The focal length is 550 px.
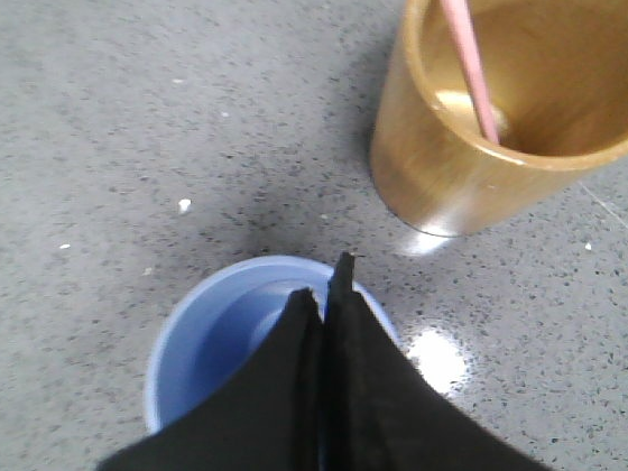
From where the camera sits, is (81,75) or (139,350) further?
(81,75)

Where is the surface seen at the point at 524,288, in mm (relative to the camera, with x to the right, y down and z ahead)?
(104, 26, 272)

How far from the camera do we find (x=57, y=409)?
272mm

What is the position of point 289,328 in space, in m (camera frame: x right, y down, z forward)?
(-0.004, 0.017, 0.102)

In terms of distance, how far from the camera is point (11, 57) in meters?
0.298

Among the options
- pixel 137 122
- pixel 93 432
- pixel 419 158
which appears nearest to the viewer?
pixel 419 158

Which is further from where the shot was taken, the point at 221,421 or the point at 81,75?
the point at 81,75

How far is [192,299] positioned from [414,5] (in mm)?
109

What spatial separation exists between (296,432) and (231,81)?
251mm

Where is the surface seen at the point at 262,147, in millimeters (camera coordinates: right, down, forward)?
(-27, -46, 286)

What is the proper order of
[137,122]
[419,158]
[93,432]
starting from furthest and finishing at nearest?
[137,122] → [93,432] → [419,158]

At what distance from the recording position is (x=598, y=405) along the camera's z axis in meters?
0.264

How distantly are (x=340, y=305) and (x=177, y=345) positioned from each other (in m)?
0.082

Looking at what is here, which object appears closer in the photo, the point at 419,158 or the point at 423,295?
the point at 419,158

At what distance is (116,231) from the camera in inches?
11.15

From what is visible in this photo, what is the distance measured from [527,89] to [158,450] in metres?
0.233

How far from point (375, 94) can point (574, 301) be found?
5.70 inches

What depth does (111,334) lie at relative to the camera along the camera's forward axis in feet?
0.906

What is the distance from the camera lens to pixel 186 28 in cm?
29.7

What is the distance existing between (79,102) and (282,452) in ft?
0.909

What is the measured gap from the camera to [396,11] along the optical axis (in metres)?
0.294

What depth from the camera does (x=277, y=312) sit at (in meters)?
0.251

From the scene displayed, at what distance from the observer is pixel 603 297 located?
0.270 m
